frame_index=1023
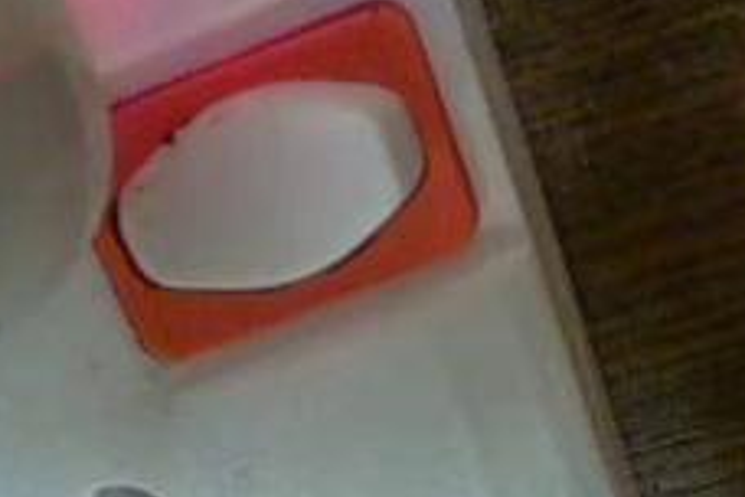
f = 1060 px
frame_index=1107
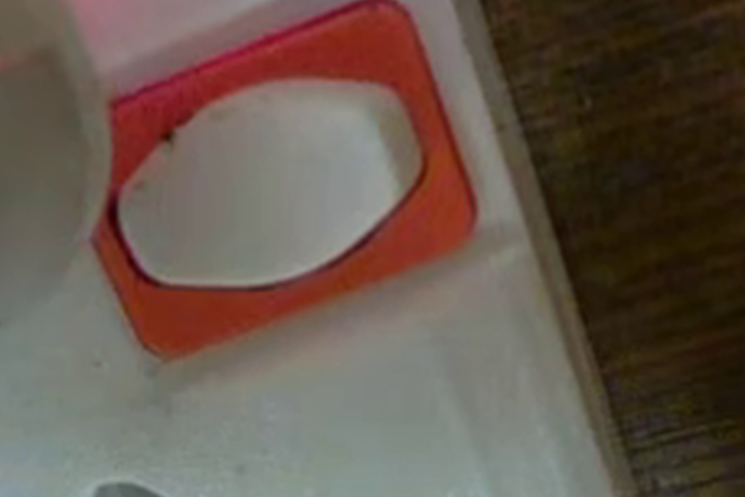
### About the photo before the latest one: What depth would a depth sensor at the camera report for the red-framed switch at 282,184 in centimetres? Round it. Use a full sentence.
The camera sees the red-framed switch at 282,184 at a depth of 6 centimeters.

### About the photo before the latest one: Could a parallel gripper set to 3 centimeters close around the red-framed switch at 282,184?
yep

